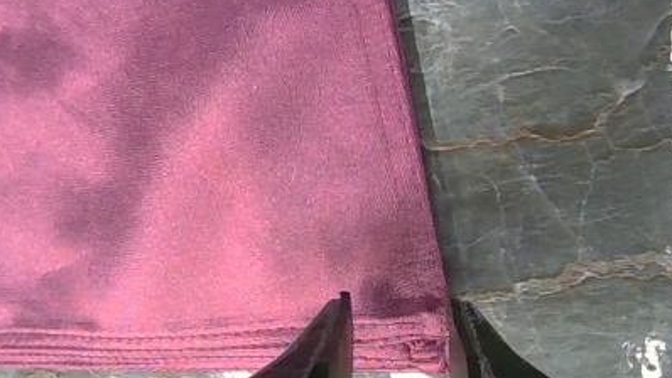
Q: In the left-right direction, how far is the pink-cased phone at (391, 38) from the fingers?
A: I can't tell, because I don't see any pink-cased phone.
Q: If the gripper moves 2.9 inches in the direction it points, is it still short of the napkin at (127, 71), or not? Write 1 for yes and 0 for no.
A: 0
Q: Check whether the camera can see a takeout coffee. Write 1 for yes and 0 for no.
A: 0
